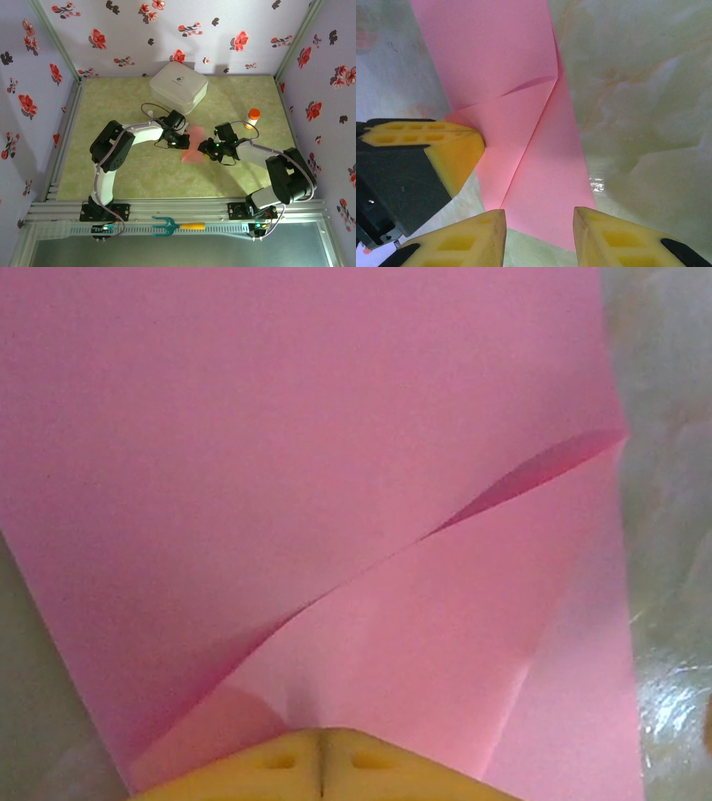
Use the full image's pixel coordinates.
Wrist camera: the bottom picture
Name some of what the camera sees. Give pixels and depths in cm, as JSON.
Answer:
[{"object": "paper", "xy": [281, 379], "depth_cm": 7.9}]

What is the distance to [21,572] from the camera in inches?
2.63

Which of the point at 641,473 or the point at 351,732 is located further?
the point at 641,473

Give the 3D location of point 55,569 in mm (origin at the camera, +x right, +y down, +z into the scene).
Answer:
(-34, 4, 69)

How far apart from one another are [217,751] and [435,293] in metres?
0.070

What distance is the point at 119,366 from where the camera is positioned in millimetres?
68

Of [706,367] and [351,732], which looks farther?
[706,367]

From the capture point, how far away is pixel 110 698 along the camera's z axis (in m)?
0.075

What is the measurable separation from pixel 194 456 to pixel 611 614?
9.3cm

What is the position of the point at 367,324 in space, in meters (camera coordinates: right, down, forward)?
(0.001, -0.028, 0.085)

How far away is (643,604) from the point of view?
136 millimetres

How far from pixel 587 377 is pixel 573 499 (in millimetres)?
22

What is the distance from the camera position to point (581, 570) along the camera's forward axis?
0.400 feet

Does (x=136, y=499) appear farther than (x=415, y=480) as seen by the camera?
No

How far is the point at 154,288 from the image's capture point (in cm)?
6.8

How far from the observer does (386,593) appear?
0.316 feet

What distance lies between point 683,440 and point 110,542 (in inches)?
4.48

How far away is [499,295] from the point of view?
9.6cm
